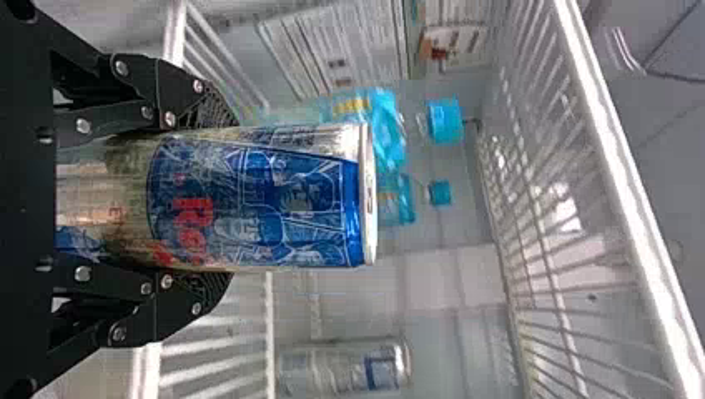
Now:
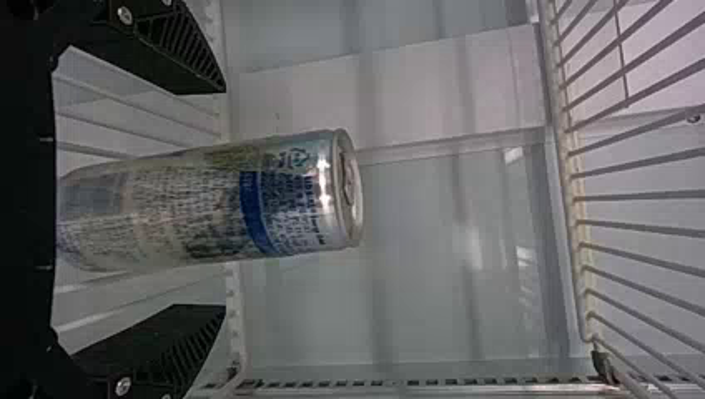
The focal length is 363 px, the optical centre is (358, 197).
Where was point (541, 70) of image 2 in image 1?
[500, 271]
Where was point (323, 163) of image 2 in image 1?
[397, 351]
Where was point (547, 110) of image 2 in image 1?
[506, 295]
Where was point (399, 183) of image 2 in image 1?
[422, 333]
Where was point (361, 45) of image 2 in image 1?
[397, 246]
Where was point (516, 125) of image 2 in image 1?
[489, 302]
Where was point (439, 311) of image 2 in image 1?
out of view
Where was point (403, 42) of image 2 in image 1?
[421, 246]
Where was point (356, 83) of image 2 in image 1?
[395, 272]
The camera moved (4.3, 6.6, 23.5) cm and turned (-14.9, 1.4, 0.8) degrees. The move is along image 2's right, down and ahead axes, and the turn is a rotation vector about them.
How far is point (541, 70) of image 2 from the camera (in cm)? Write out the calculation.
Match in image 1: (500, 271)
Lens distortion: small
With the camera's turn undone = (500, 271) rotated by (14.9, -1.4, -0.8) degrees = (488, 173)
Parallax in y = 173 − 70 = 103 px
Pixels from centre = 173 − 197 = -24 px
Depth = (focal length × move down − pixels from centre × move ahead) / parallax = (363 × 6.6 − (-24) × 23.5) / 103 = (2395.8 − (-564)) / 103 = 2959.8 / 103 = 28.7 cm
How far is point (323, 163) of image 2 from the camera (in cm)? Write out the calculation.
Match in image 1: (397, 351)
Lens distortion: small
With the camera's turn undone = (397, 351) rotated by (14.9, -1.4, -0.8) degrees = (387, 248)
Parallax in y = 248 − 163 = 85 px
Pixels from centre = 248 − 197 = 51 px
Depth = (focal length × move down − pixels from centre × move ahead) / parallax = (363 × 6.6 − 51 × 23.5) / 85 = (2395.8 − 1198.5) / 85 = 1197.3 / 85 = 14.1 cm
